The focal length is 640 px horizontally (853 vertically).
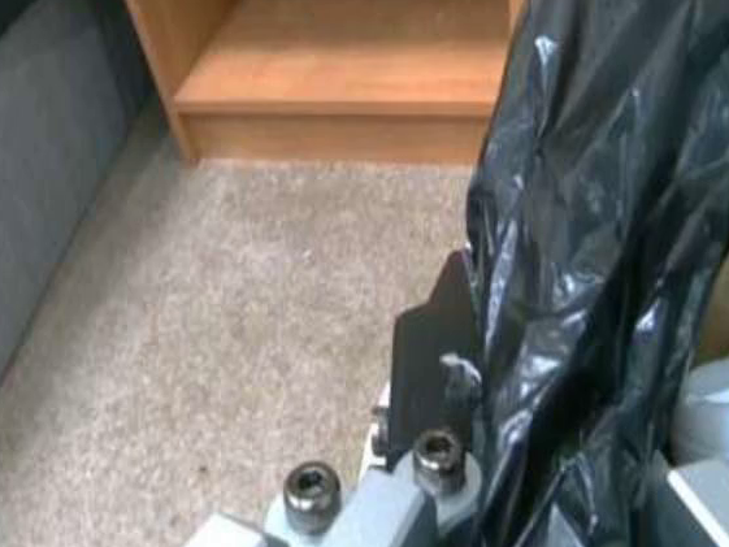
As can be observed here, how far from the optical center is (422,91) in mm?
631

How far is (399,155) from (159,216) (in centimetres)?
26.7

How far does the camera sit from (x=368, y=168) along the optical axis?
68.8 cm

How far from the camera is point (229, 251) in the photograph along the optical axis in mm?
653

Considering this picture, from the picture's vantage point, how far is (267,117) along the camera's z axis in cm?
69.5

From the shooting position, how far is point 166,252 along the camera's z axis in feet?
2.199

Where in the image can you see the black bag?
[617,130]

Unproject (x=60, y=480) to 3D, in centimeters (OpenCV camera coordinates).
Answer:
(-24.7, 12.7, 53.0)

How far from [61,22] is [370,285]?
0.384m

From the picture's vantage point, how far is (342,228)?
2.104 ft

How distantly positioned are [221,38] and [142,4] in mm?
126

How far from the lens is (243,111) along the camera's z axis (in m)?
0.691

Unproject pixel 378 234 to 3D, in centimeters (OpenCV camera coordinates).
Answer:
(1.5, -2.8, 62.6)

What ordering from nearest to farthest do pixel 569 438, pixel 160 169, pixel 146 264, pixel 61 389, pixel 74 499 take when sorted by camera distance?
pixel 569 438 → pixel 74 499 → pixel 61 389 → pixel 146 264 → pixel 160 169

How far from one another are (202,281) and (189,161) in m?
0.159

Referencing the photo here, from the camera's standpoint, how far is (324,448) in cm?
49.7

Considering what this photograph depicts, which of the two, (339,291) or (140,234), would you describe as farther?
(140,234)

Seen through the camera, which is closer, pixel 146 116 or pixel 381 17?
pixel 381 17
